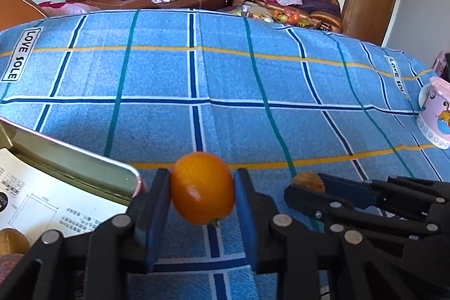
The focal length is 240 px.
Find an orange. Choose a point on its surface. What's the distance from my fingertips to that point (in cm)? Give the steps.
Where the fingertips would meet: at (201, 177), depth ≈ 13.1 cm
Orange: at (202, 188), depth ≈ 11.0 cm
Ahead = object depth - fingertip depth = 11.0 - 13.1 = -2.1 cm
Right of the fingertips ≈ 0.0 cm
Down from the fingertips ≈ 0.0 cm
Distance = √(ahead² + right² + down²) = √((-2.1)² + 0.0² + 0.0²) = 2.1 cm
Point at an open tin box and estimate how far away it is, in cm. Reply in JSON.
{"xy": [13, 145], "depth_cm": 16.1}
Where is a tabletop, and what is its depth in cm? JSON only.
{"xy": [170, 82], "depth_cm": 25.3}
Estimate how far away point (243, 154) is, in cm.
20.1
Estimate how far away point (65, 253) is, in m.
0.062
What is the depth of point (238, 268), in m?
0.124
